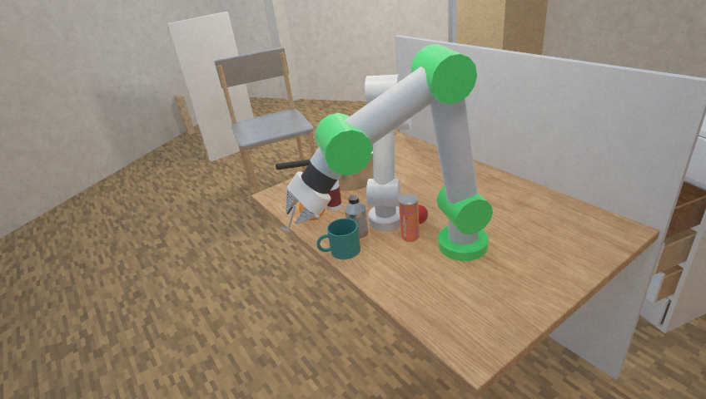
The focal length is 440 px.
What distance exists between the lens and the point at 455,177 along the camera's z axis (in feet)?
3.399

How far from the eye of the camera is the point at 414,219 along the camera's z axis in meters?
1.197

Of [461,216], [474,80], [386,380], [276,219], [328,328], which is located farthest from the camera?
[328,328]

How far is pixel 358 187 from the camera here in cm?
152.1

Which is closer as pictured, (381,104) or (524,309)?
(381,104)

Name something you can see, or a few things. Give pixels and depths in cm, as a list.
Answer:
- mug (342, 243): 117.5 cm
- bottle (357, 214): 123.6 cm
- can (409, 217): 119.0 cm

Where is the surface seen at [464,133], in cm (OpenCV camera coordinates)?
(25.2, -14.9, 97.9)

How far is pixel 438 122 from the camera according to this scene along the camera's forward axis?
970 millimetres

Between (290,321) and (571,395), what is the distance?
1094 millimetres

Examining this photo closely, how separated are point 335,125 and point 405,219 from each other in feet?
1.316

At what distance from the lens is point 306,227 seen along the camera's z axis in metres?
1.361

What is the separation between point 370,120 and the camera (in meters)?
0.905

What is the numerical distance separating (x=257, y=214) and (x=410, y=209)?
1.645 m

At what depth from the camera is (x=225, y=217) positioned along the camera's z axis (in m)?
2.663

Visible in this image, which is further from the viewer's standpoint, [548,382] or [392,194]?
[548,382]

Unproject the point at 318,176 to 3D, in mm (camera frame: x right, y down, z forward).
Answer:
(-74, -49, 935)

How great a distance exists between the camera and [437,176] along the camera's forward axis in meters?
1.540

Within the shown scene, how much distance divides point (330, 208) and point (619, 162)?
0.845 meters
